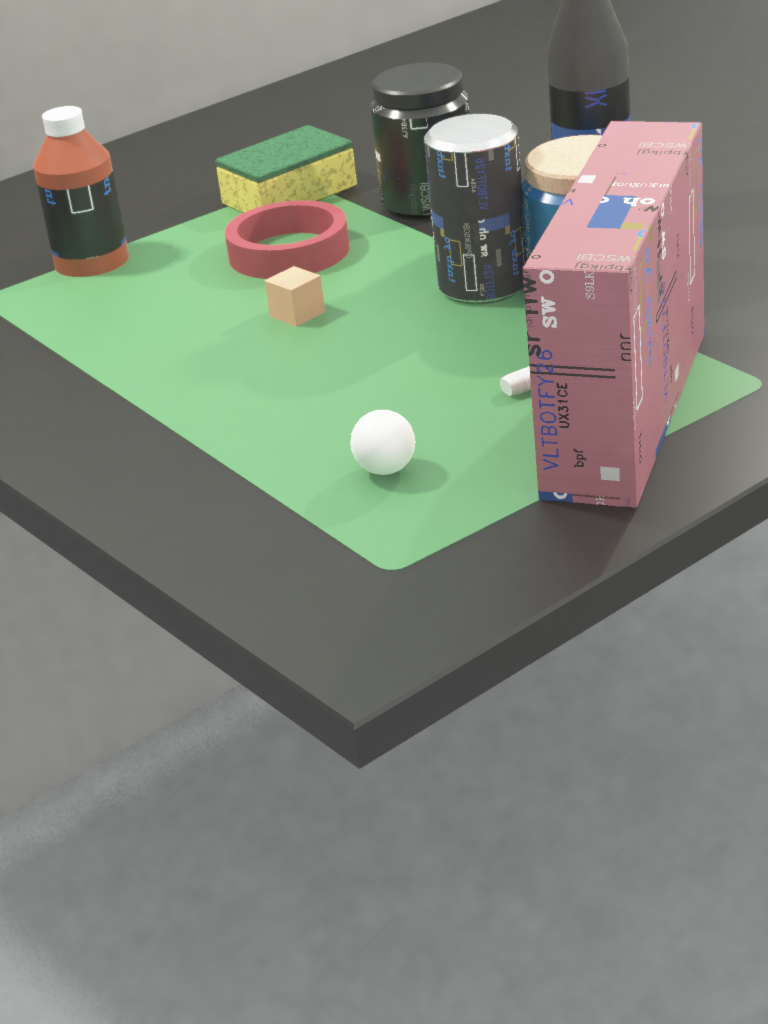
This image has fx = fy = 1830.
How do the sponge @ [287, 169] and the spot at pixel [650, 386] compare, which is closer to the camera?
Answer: the spot at pixel [650, 386]
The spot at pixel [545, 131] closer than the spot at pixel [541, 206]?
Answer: nope
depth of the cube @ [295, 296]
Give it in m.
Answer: 1.31 m
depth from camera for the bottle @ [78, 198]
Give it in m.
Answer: 1.41 m
